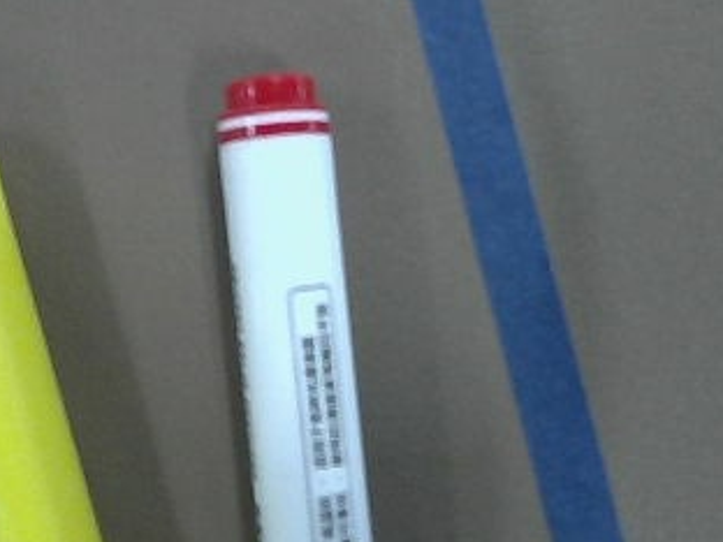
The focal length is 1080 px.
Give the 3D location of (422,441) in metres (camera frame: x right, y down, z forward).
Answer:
(0.009, 0.024, 0.159)

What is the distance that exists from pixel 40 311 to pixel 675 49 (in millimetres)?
100

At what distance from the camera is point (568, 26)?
158mm

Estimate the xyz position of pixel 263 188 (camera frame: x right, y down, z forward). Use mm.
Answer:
(-13, -11, 141)

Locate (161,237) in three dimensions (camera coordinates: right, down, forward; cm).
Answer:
(-2.9, -0.5, 15.5)

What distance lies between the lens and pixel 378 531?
15.9 centimetres

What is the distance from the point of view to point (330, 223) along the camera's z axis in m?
0.145

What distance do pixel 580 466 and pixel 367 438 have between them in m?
0.031

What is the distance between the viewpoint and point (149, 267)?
15.5 cm

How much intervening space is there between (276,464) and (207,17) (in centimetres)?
6.5

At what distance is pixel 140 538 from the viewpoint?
157mm

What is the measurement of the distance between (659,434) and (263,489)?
0.058 m

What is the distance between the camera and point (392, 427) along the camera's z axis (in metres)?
0.158

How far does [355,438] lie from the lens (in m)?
0.146

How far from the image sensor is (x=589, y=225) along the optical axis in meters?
0.159

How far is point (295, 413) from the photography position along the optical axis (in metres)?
0.141
